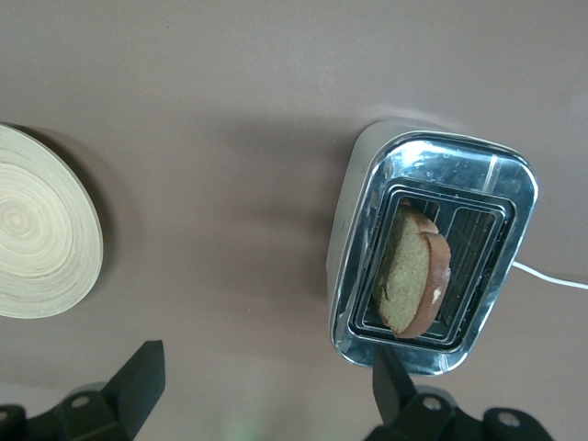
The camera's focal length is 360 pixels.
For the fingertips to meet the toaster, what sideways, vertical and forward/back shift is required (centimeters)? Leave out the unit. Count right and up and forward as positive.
(16.3, 7.5, 15.0)
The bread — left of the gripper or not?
no
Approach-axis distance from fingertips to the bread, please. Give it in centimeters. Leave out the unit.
14.1
